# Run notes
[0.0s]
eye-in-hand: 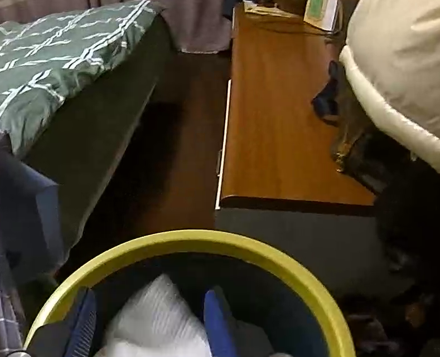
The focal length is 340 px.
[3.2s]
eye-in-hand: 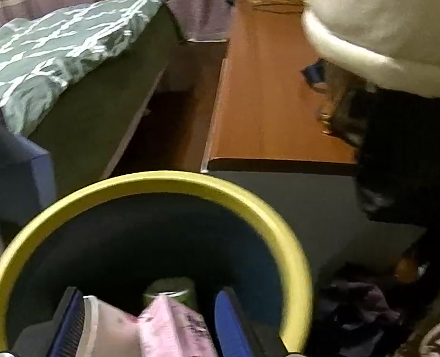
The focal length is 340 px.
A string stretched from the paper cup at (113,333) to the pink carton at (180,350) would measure 6.2 centimeters.
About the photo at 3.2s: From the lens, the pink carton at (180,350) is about 22.8 centimeters away.
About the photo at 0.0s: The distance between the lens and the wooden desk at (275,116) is 71.0 centimeters.
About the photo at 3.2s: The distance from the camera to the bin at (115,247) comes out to 31.1 centimeters.
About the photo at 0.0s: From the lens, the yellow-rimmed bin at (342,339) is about 21.2 centimeters away.
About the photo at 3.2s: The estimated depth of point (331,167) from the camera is 50.7 centimeters.
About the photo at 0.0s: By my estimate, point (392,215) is 29.9 centimeters from the camera.
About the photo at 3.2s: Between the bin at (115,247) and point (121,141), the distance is 96.4 centimeters.
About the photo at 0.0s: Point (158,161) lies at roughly 162.6 centimeters from the camera.
